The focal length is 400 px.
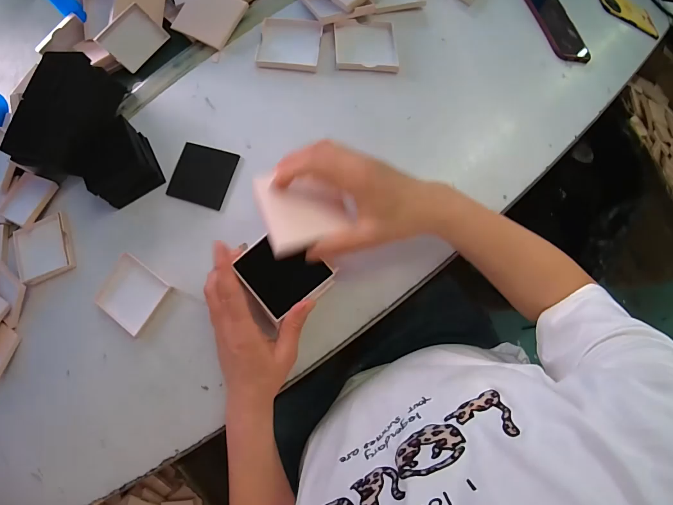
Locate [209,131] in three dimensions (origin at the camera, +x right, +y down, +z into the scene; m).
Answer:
(-0.149, -0.153, 0.458)

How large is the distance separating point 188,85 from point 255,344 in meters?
0.348

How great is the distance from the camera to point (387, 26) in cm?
48.8

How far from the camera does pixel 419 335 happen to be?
549 millimetres

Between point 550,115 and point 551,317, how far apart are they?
303 millimetres

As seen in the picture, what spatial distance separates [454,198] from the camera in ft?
1.193

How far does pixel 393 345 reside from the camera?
0.538 metres

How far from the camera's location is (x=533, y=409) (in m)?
0.248

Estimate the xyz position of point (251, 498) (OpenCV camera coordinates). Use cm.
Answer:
(-8.0, 26.7, 36.6)

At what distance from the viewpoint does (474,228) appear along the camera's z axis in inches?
14.31

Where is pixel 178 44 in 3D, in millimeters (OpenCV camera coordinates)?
(-204, -307, 481)

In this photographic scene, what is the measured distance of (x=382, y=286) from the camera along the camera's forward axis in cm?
45.5

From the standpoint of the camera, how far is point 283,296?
1.271ft

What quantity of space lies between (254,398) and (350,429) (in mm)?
101

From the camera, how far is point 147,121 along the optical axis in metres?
0.457
